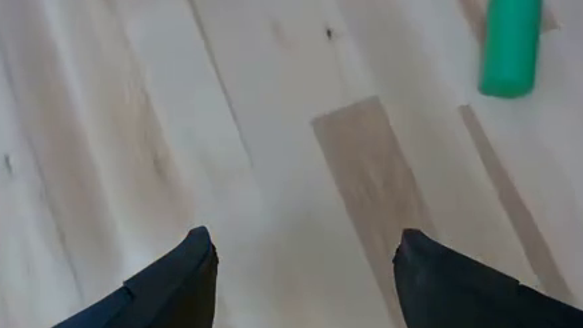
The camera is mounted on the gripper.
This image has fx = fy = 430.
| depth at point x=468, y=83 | 28 centimetres |
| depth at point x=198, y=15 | 28 centimetres |
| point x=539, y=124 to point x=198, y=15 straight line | 23 centimetres |
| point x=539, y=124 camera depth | 28 centimetres |
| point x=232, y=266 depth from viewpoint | 25 centimetres |
